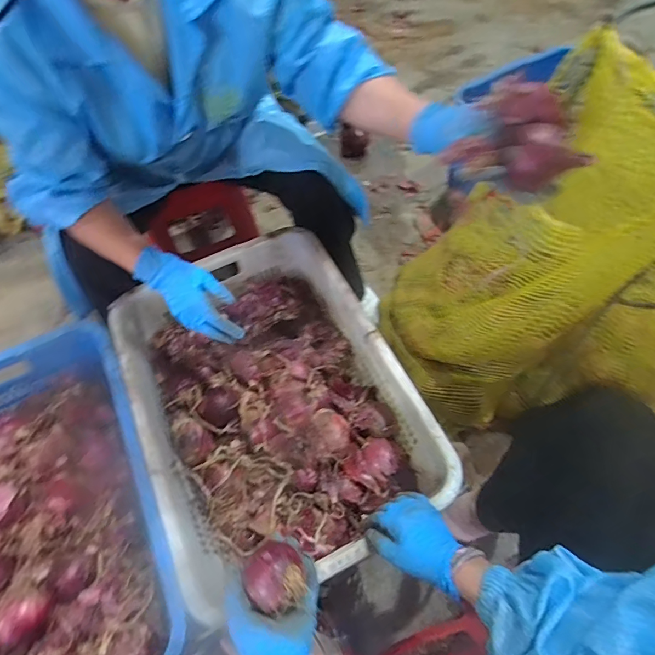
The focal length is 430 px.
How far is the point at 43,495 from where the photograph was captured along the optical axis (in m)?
0.706

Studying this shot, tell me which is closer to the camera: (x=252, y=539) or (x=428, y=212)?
(x=252, y=539)

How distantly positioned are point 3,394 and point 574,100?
1.125 meters

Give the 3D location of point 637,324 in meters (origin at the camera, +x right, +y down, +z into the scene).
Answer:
(0.503, -0.004, 0.712)

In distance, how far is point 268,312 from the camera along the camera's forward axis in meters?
0.962

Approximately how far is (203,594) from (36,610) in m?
0.280

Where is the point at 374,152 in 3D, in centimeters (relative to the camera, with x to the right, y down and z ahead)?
(15.8, -59.4, 146.7)

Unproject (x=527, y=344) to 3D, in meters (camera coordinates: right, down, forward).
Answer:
(0.339, 0.029, 0.740)

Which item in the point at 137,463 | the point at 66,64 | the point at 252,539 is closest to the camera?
the point at 66,64

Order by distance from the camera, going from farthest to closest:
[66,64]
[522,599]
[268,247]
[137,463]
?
[268,247], [137,463], [66,64], [522,599]

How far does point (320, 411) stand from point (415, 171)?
94.5 centimetres

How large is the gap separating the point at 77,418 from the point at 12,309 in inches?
26.18

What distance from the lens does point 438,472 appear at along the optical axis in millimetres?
705

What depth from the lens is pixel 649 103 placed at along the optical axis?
52.5cm

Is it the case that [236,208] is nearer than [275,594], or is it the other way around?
[275,594]

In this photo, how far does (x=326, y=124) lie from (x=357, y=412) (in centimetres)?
50.2

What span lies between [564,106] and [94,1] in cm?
62.2

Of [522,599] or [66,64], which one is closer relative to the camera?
[522,599]

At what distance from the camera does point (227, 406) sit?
0.840 m

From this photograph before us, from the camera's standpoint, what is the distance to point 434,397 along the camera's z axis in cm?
83.9

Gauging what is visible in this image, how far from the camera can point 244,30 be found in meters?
0.554

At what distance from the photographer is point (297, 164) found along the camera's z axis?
2.659 ft

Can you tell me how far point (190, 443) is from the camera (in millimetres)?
780
